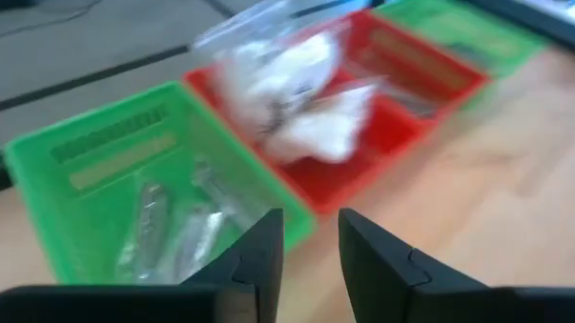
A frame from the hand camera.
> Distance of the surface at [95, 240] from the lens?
Roughly 20.1 cm.
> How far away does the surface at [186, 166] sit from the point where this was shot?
Depth: 24.5 cm.
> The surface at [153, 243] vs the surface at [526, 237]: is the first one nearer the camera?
Yes.
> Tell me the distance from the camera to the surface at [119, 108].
20.8 cm.
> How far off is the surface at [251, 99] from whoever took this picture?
Roughly 20.8 cm.
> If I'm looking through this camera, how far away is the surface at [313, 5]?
The camera is 246.5 cm from the surface at [313, 5].
